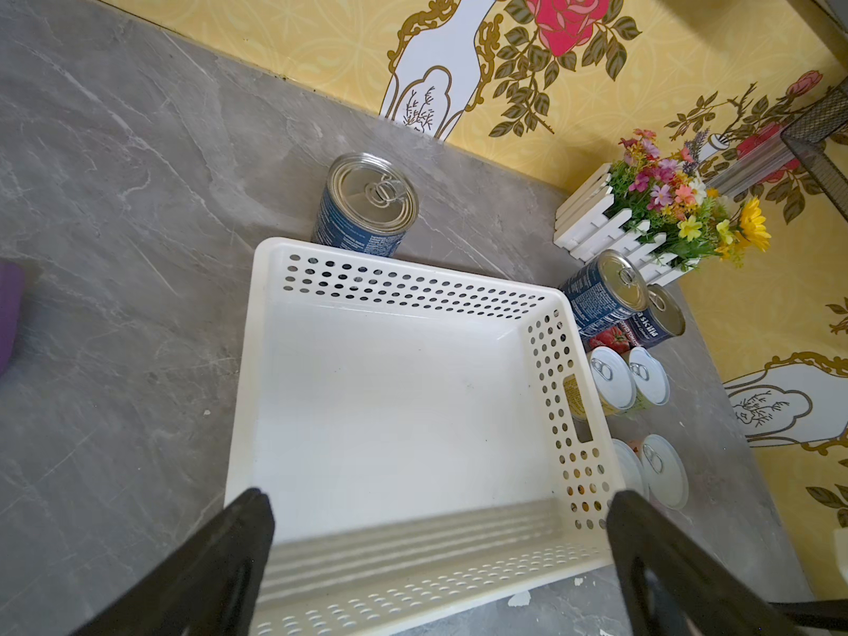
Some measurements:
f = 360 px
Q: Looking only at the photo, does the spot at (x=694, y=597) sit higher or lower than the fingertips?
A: Lower.
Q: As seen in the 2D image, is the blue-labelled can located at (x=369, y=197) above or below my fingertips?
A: Above.
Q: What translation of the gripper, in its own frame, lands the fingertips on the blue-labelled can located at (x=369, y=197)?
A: 2.2 inches to the left, then 1.1 inches up, then 10.3 inches forward.
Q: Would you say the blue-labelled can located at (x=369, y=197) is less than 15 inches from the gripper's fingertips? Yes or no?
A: Yes.
